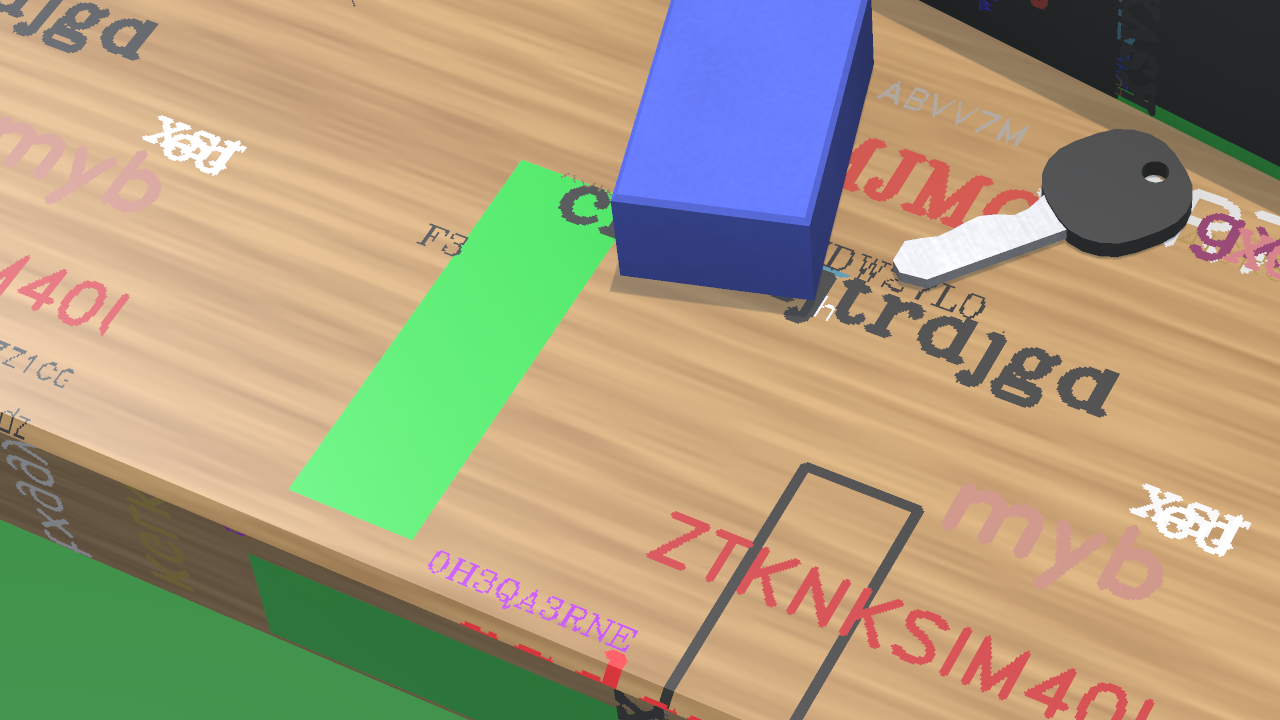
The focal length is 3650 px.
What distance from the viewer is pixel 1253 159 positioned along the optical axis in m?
0.530

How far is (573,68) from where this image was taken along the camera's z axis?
55.5 cm

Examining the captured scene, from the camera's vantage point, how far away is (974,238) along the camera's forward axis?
52.5cm

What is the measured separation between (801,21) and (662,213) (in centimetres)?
3.9

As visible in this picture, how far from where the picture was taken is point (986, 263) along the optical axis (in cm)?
52.3

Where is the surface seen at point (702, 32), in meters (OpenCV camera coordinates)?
(0.009, -0.048, 0.532)

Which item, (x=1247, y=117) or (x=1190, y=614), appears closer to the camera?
(x=1190, y=614)

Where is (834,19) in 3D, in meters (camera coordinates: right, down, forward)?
(0.028, -0.050, 0.532)

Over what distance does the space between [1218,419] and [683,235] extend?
0.260 ft

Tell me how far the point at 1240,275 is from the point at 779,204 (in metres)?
0.068

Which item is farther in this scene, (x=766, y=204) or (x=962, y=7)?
(x=962, y=7)

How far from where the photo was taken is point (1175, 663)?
1.580 ft

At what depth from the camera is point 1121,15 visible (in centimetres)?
52.7

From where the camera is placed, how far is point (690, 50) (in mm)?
530

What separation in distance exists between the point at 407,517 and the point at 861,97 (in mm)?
96

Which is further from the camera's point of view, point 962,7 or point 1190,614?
point 962,7

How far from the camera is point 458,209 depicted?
539mm

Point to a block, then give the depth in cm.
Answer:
(743, 143), 51.8 cm
